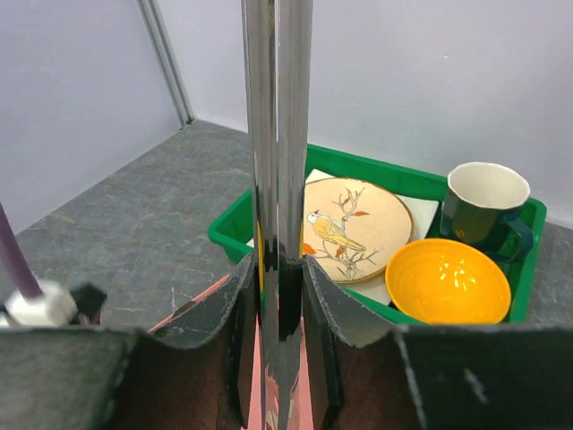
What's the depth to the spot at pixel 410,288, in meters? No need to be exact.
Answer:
Roughly 0.40 meters from the viewpoint.
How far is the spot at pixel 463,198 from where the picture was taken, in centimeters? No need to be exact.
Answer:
The depth is 38 centimeters.
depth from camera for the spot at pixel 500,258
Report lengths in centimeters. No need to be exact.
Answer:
That's 39 centimeters.
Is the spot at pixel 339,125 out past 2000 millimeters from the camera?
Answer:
no
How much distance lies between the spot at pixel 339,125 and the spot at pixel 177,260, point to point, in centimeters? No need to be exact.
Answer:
They're about 37 centimeters apart.
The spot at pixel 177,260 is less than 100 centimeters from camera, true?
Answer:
yes
